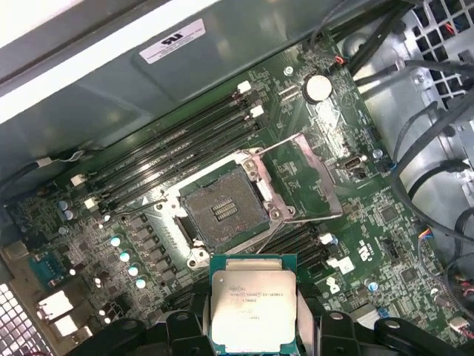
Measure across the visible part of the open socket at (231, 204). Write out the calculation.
Actual span ≈ 13.5 cm
Edge pixels: (177, 225), (327, 169)
Span in the image = √((327 - 177)² + (225 - 169)²) = 160 px
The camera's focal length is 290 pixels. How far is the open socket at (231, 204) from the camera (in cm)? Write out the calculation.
Distance = focal length × actual span / span in the image = 290 × 13.5 / 160 = 24.5 cm
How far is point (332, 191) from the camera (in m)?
0.250
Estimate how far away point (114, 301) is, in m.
0.254
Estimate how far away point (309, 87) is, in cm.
23.5
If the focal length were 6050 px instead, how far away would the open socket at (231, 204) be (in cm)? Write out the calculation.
Distance = focal length × actual span / span in the image = 6050 × 13.5 / 160 = 510.5 cm
